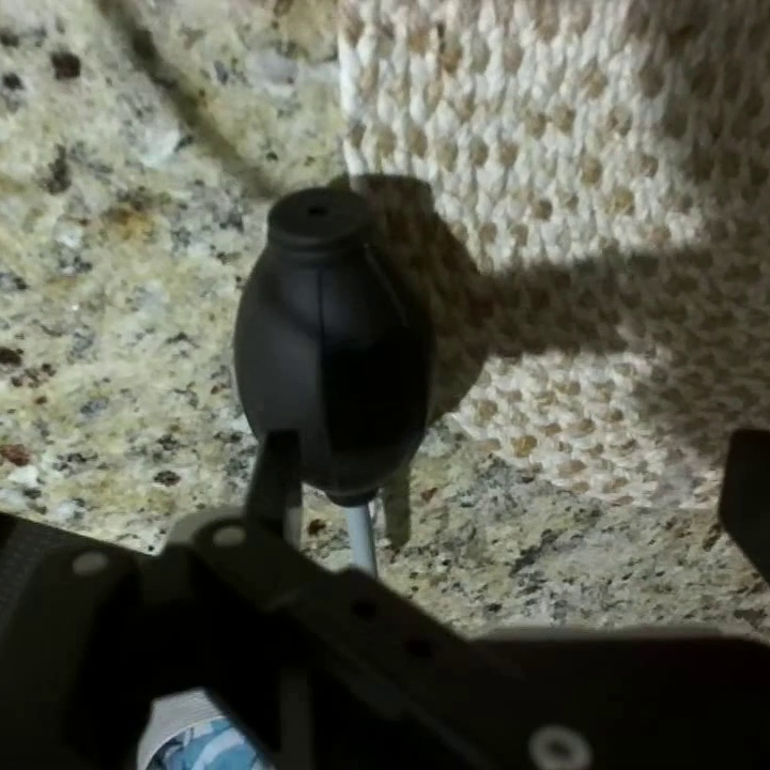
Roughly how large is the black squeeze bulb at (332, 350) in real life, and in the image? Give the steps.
Actual span ≈ 7.7 cm
Endpoints: (318, 487), (350, 193)
Span in pixels = sqrt((350 - 318)^2 + (487 - 193)^2) = 296 px
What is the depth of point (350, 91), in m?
0.189
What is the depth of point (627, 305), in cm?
25.3
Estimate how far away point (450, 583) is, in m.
0.322
